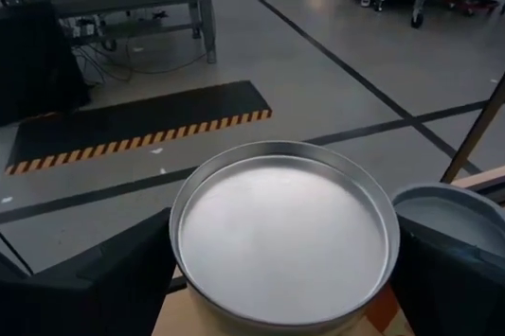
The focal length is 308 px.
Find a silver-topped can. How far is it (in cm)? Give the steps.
Pixel: (283, 227)
Edges: (171, 240), (399, 240)
Span in the image = 399 − 171 = 228 px
True span ≈ 6.7 cm
Distance = focal length × true span ÷ span in the image = 308 × 6.7 ÷ 228 = 9.1 cm
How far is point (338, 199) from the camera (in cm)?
10.3
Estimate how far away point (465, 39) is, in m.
2.691
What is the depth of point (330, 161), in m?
0.111
